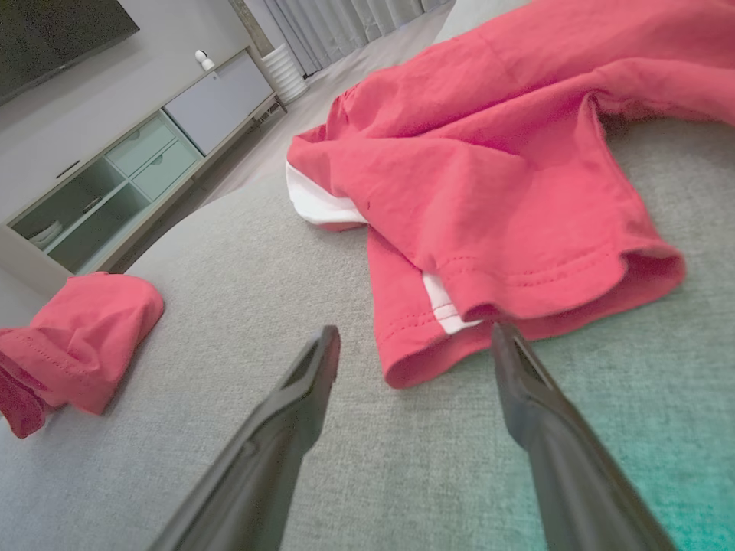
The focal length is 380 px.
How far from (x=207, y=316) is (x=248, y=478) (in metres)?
0.204

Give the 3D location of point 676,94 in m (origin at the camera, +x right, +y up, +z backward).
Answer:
(0.103, 0.061, -0.117)

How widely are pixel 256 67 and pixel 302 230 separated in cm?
308.4

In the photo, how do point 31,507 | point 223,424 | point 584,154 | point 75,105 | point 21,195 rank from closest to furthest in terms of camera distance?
point 584,154
point 223,424
point 31,507
point 21,195
point 75,105

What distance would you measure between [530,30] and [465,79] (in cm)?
3.3

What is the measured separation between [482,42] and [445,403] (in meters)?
0.161

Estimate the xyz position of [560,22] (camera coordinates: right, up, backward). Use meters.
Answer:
(0.082, 0.108, -0.157)

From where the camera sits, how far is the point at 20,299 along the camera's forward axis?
189.0 cm

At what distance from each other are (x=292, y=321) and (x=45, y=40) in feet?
9.043

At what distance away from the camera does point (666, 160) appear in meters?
0.129

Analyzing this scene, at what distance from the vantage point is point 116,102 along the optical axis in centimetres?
243.7

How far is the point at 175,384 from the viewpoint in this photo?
0.219m

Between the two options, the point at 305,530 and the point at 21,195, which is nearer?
the point at 305,530

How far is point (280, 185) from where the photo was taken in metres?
0.374

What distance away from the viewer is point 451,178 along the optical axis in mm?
147

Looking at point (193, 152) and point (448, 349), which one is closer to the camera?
point (448, 349)

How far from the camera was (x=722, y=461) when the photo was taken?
70mm

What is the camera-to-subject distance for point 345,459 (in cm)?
12.5

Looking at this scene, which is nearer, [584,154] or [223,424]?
[584,154]

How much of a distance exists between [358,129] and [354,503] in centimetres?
21.7

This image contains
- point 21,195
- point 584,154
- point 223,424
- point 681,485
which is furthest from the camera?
point 21,195

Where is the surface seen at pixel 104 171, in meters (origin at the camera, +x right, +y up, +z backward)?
(-1.275, 0.504, -1.996)

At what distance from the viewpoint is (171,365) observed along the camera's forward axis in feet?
0.776
